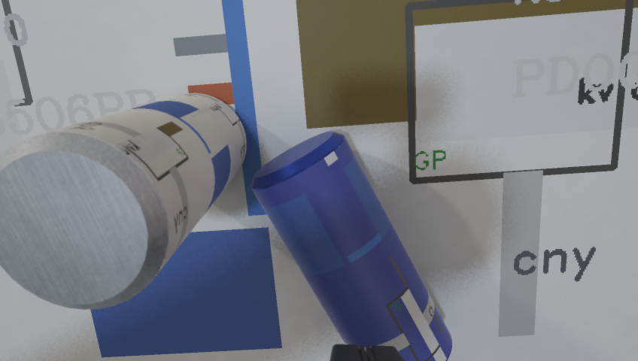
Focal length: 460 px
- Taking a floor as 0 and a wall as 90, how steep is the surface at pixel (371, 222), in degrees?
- 48 deg
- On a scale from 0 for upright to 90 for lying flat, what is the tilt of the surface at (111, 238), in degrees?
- 90 deg
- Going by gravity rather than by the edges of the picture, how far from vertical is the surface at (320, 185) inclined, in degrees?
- 73 deg
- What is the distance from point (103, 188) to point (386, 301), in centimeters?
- 14 centimetres
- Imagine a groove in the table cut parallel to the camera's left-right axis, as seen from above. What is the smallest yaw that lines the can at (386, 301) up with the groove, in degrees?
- 61 deg
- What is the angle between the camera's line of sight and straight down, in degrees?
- 16 deg
